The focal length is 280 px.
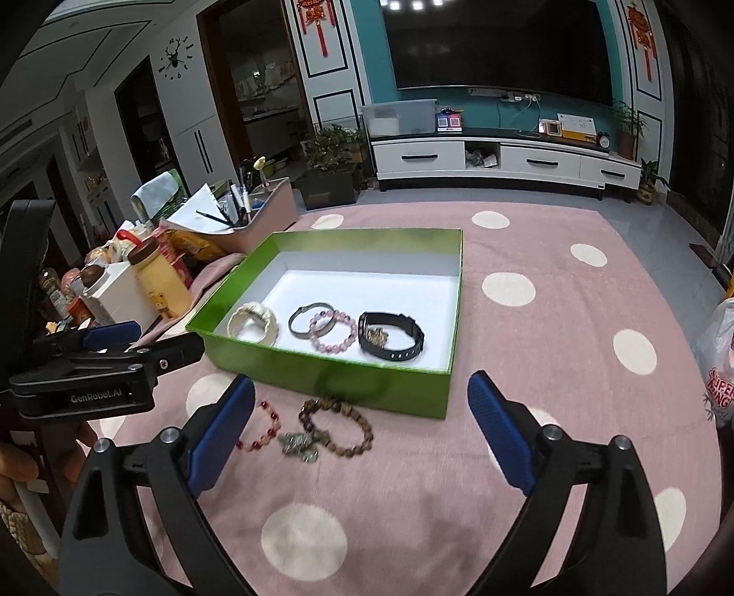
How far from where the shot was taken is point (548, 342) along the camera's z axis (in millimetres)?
254

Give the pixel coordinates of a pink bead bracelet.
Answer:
(333, 335)

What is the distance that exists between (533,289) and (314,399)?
0.972 feet

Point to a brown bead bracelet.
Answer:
(339,423)

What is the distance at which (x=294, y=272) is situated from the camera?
0.44 meters

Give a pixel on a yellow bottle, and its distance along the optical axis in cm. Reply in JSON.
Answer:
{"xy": [163, 279], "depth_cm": 37.5}

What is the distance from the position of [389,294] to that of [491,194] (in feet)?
5.29

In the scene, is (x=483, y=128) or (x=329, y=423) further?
(x=483, y=128)

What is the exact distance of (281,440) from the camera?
0.22m

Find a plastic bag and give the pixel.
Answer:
(718, 361)

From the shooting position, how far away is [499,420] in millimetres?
83

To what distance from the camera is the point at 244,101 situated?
292.1 cm

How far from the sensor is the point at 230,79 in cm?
190.9

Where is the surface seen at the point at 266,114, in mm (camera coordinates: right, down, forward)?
(-1161, -2208, 2743)

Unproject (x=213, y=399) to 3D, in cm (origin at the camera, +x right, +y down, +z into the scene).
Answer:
(-17.1, 11.6, 27.7)

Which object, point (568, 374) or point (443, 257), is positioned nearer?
point (568, 374)

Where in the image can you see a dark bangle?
(312, 319)

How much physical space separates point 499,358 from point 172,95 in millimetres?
3371

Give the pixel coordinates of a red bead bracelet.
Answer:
(264, 428)

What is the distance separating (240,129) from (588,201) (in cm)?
305.7

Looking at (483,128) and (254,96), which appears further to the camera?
(254,96)

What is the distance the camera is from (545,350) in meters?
0.25

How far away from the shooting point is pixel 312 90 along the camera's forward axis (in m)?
1.71
